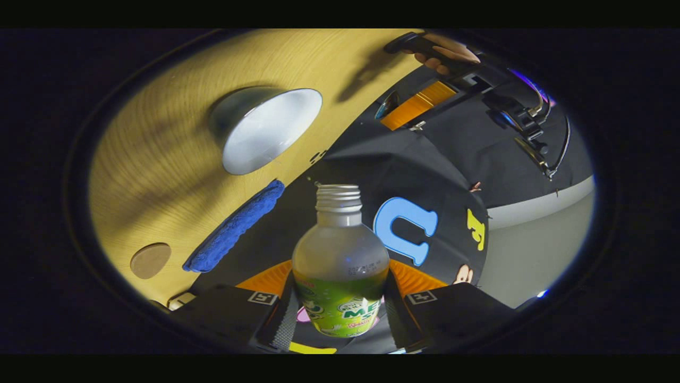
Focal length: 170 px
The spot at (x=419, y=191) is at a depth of 62.3 cm.
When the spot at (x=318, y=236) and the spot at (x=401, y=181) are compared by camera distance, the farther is the spot at (x=401, y=181).
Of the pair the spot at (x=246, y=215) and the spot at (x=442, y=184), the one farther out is the spot at (x=442, y=184).
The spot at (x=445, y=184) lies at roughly 61.6 cm from the camera.
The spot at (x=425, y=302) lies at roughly 6.3 cm from the camera.
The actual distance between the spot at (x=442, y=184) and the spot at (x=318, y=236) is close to 68.1 cm.
